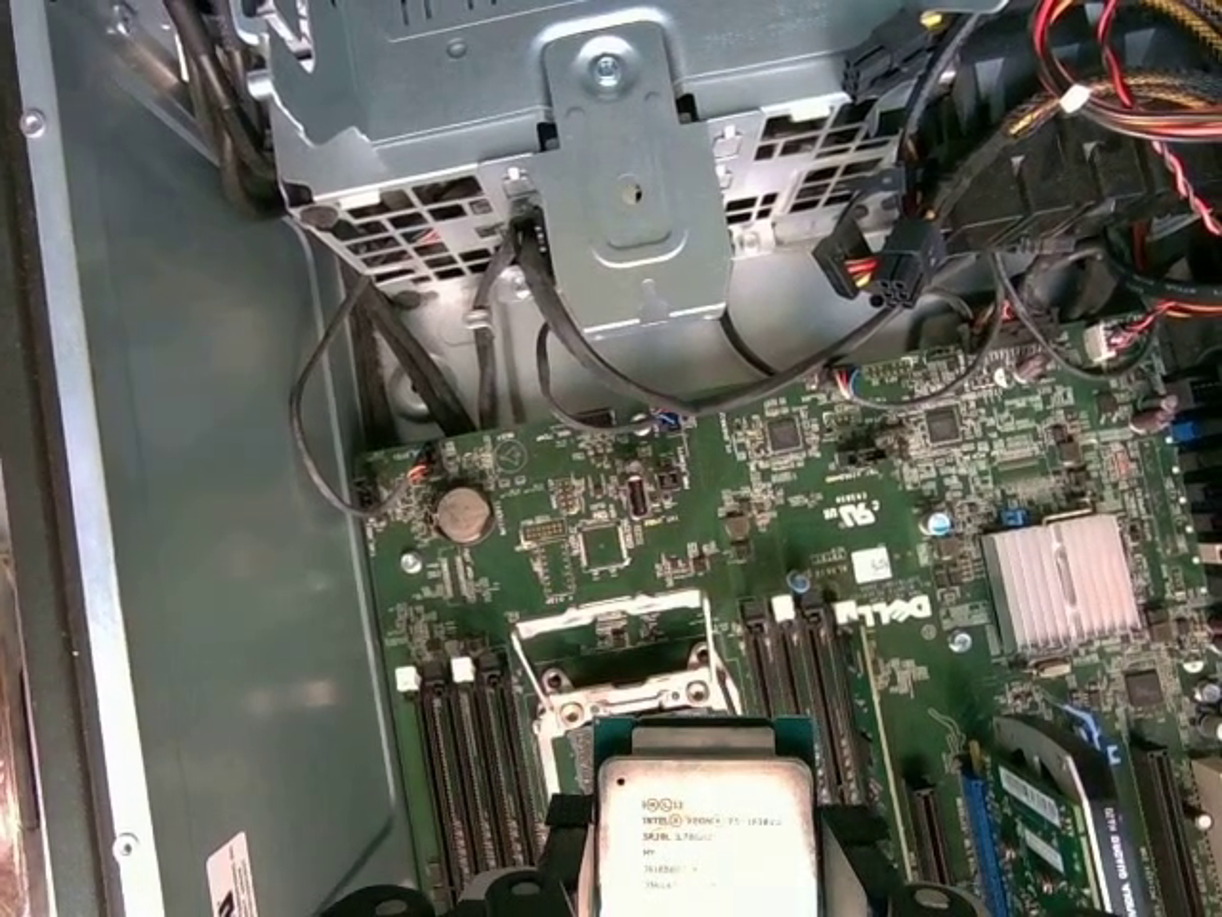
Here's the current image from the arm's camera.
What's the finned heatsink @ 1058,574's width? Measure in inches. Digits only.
1.8
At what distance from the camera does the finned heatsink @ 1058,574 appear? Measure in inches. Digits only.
10.4
